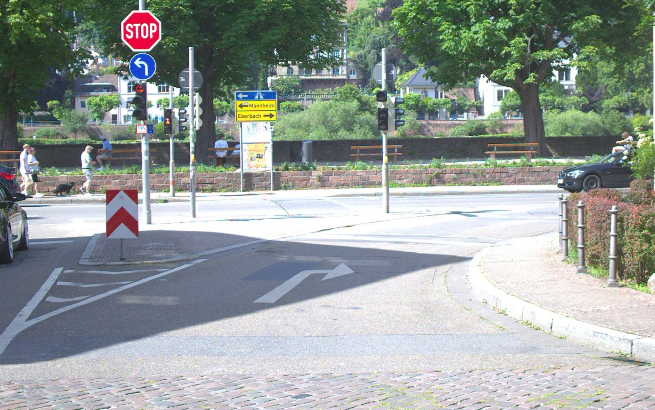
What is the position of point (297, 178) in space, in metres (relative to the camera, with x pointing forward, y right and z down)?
(42.86, -1.06, -0.94)

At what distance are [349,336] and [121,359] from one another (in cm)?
229

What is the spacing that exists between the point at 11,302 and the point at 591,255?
7998 mm

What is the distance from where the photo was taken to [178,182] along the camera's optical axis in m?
42.4

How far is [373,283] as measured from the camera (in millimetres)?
15978

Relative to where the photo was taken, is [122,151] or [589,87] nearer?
[122,151]

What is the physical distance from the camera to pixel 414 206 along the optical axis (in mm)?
32636

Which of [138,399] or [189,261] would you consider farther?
[189,261]

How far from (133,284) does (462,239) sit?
30.7ft

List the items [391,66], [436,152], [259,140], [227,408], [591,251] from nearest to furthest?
[227,408] < [591,251] < [391,66] < [259,140] < [436,152]

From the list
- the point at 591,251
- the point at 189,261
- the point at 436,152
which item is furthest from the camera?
the point at 436,152

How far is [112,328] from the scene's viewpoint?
1160 cm

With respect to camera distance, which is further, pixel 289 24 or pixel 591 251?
pixel 289 24

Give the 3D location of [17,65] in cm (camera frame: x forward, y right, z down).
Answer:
(4416, -1151, -514)

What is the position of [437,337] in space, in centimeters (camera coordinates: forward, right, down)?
(1092, 101, 121)

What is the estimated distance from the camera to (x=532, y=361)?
9543 millimetres

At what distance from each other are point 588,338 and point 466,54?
132 ft

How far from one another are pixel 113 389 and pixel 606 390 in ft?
11.4

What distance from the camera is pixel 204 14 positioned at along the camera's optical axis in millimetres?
46902

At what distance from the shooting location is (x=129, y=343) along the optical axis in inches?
420

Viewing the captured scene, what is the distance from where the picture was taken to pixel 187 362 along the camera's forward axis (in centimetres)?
965

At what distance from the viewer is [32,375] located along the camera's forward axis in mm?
9068

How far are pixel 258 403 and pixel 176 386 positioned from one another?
2.92 feet
